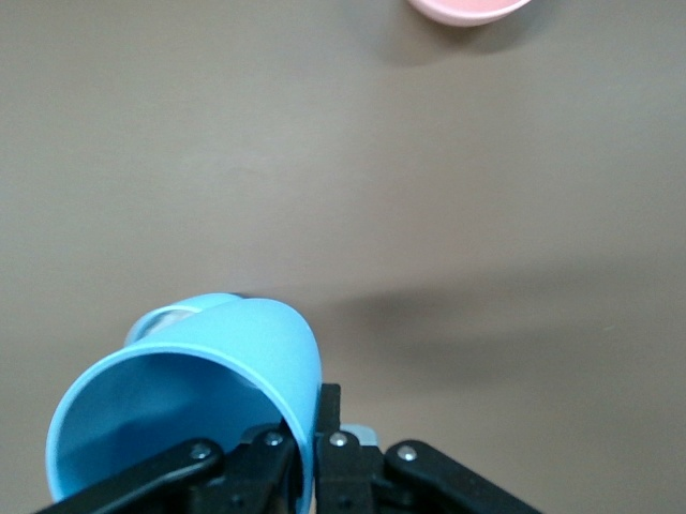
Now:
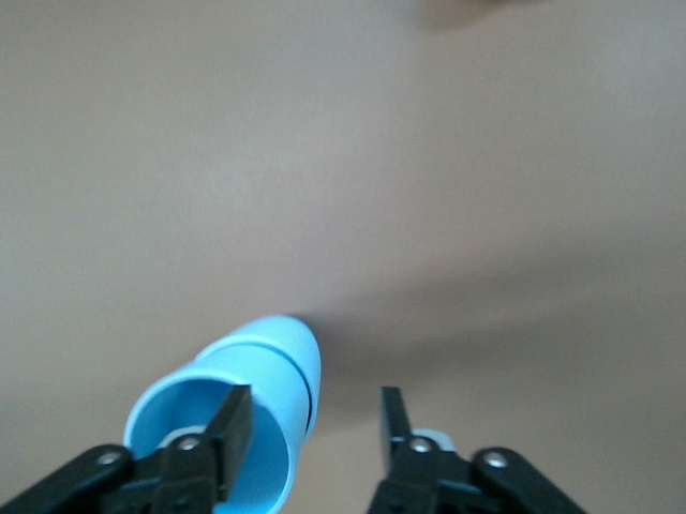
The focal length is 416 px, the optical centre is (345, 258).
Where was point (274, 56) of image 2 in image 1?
[252, 65]
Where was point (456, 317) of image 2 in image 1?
[379, 316]
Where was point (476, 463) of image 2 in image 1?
on the gripper
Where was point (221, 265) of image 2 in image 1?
[182, 242]
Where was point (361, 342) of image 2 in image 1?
hidden
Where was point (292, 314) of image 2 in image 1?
[238, 293]
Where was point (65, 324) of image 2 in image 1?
[37, 275]
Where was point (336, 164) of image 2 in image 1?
[293, 168]
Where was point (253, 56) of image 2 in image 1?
[233, 62]
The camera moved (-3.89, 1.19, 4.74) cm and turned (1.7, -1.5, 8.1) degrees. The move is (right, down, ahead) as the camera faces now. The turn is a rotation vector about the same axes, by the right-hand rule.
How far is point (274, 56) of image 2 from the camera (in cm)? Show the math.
Match in image 1: (252, 65)
Lens distortion: small
Corrected for the turn = (252, 65) rotated by (-1.7, 1.5, -8.1) degrees = (240, 95)
Disparity in y = 95 - 56 = 39 px
Pixels from centre = 95 - 258 = -163 px
Depth = (focal length × move down - pixels from centre × move ahead) / disparity = (416 × 1.19 - (-163) × 4.74) / 39 = (495.04 - (-772.62)) / 39 = 1267.66 / 39 = 32.5 cm
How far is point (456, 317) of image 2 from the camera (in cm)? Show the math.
Match in image 1: (379, 316)
Lens distortion: small
Corrected for the turn = (379, 316) rotated by (-1.7, 1.5, -8.1) degrees = (399, 323)
Disparity in x = 399 - 456 = -57 px
Pixels from centre = 399 - 345 = 54 px
Depth = (focal length × move right - pixels from centre × move ahead) / disparity = (416 × (-3.89) - 54 × 4.74) / (-57) = (-1618.24 - 255.96) / (-57) = -1874.2 / (-57) = 32.9 cm
